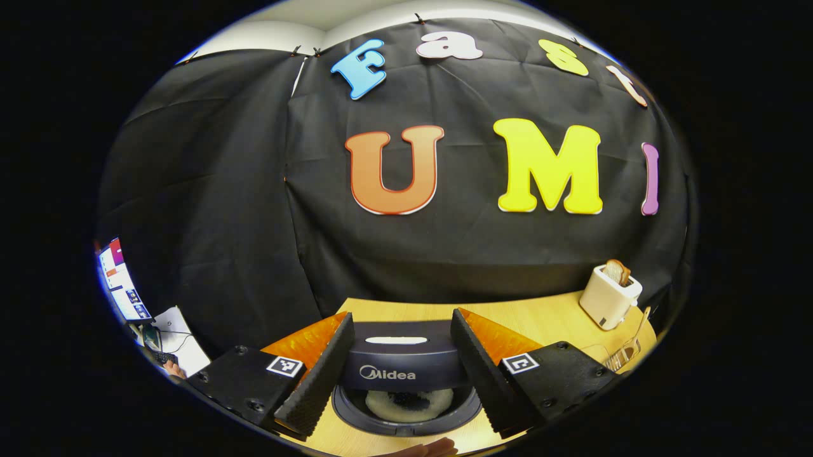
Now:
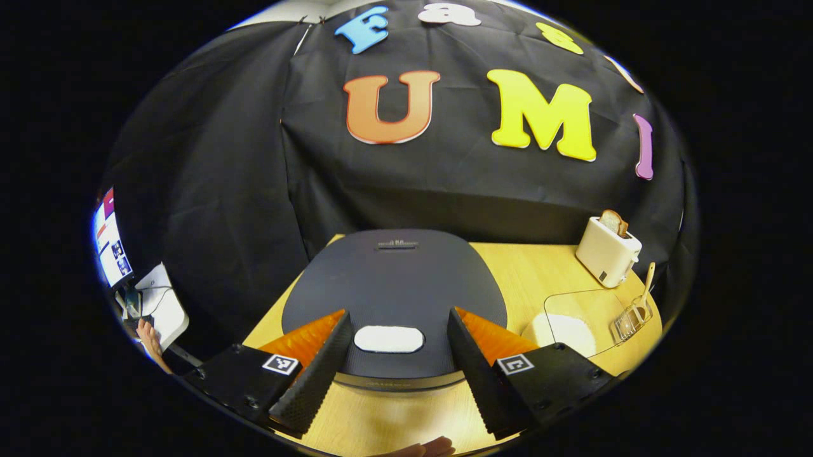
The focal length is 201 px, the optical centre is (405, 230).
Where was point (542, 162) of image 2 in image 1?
[548, 223]
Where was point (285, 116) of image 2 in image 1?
[289, 174]
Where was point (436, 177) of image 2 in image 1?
[443, 247]
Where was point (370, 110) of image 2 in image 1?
[374, 175]
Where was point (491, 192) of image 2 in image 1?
[498, 258]
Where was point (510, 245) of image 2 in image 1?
[516, 301]
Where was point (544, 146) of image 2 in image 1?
[550, 206]
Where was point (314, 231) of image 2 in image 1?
[326, 290]
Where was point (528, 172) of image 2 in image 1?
[534, 236]
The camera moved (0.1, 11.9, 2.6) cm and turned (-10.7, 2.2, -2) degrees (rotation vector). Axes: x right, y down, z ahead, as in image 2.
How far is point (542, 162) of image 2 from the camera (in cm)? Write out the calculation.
Same point in image 1: (548, 223)
Lens distortion: too large to triangulate
Depth ≈ 42.0 cm
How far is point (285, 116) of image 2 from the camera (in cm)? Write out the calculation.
Same point in image 1: (289, 174)
Lens distortion: too large to triangulate
Depth ≈ 52.1 cm
